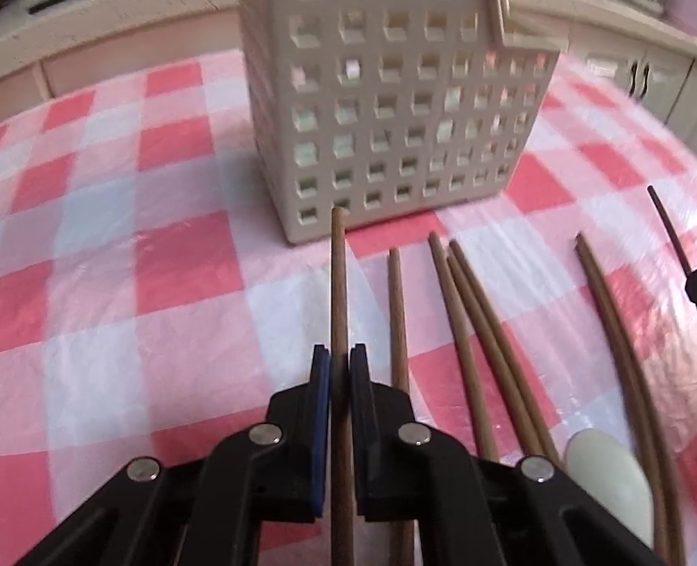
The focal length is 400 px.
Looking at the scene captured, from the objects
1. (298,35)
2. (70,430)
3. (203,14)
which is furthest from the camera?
(203,14)

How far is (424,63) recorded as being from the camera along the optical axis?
13.9 centimetres

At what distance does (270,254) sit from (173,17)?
28.4 centimetres

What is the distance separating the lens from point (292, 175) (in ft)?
0.535

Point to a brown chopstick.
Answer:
(339, 288)

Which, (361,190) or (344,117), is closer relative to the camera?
(344,117)

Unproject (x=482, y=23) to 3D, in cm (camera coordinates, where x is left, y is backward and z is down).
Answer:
(-5.5, -12.8, -10.3)

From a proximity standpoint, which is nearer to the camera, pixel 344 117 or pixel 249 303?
pixel 344 117

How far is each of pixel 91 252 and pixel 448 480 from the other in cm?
21.6

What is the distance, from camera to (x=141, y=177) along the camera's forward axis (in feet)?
0.758

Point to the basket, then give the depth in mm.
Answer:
(394,96), 148 mm

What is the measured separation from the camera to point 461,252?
0.664 ft

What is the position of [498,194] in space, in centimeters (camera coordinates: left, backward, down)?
(-9.5, -23.6, -5.5)

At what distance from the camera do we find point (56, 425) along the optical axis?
136 mm

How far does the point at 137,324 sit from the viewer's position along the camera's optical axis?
17.0 cm

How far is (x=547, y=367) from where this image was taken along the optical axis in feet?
0.558

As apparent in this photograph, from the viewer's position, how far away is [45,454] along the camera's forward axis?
127mm

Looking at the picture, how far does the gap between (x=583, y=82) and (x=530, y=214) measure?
1.042ft

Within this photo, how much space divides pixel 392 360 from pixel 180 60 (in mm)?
367
